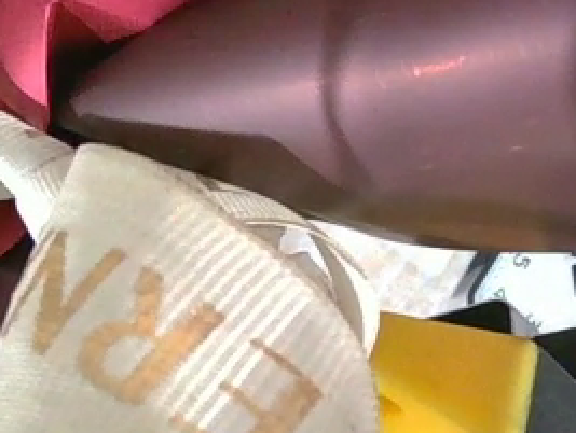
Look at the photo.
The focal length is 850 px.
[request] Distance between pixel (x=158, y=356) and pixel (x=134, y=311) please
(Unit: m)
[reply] Roughly 0.004 m.
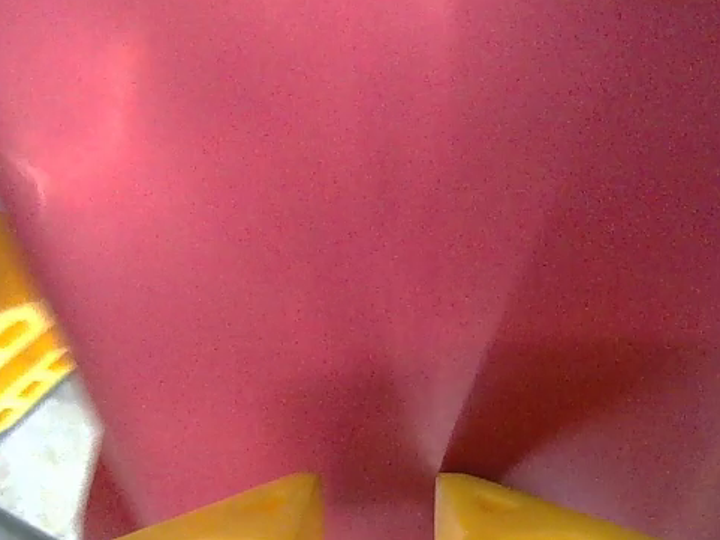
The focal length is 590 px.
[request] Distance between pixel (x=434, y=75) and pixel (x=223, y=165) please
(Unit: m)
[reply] Roughly 0.051 m.
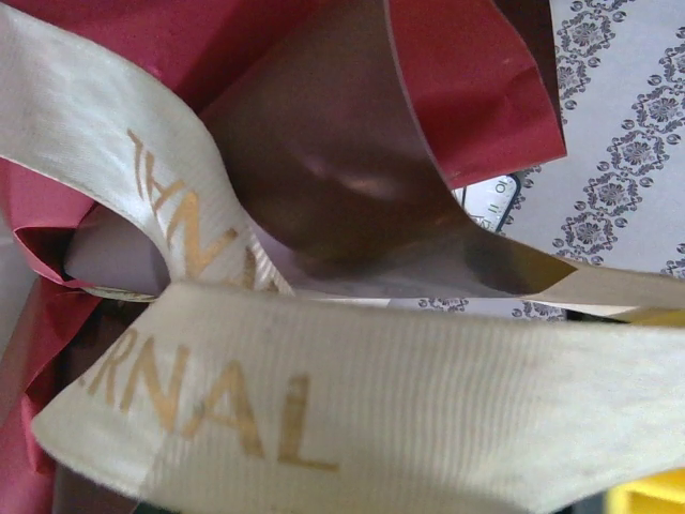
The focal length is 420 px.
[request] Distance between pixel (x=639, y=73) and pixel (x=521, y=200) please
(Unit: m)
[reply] Roughly 0.216 m.
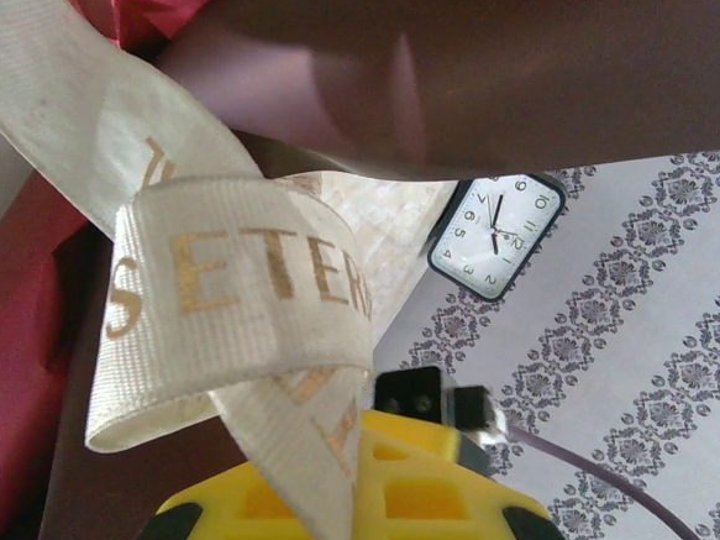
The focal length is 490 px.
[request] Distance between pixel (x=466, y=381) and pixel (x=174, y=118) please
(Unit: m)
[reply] Roughly 0.658 m.
